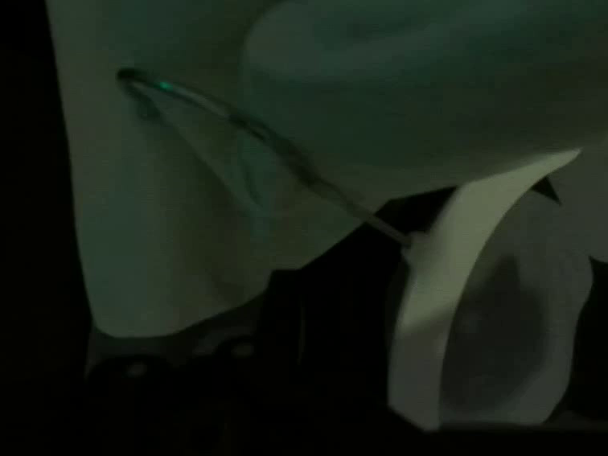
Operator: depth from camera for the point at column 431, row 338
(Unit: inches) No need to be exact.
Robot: approx. 7 inches
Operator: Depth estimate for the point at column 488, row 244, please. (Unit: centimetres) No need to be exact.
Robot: approx. 20 centimetres
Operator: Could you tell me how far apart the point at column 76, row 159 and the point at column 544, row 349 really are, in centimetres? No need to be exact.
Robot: approx. 17 centimetres
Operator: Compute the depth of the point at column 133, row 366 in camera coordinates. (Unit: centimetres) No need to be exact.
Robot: approx. 11 centimetres
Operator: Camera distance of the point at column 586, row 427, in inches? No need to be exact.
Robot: approx. 4 inches
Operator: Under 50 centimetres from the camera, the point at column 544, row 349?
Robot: yes
